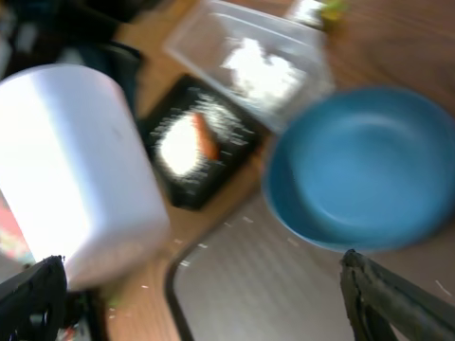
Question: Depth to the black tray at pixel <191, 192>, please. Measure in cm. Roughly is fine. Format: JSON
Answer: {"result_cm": 54}

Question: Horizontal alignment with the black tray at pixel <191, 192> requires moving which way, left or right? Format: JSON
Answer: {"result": "left"}

